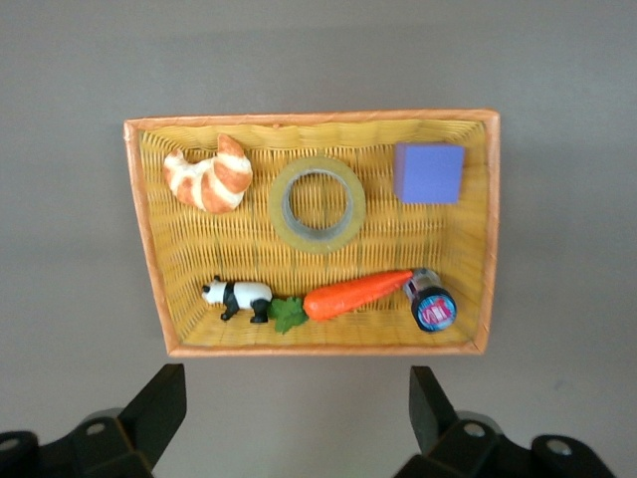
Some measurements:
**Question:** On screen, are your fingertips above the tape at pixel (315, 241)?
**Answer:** no

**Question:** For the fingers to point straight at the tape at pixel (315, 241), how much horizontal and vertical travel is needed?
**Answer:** 2 mm right and 39 mm up

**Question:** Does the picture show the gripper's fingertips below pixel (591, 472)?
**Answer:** no

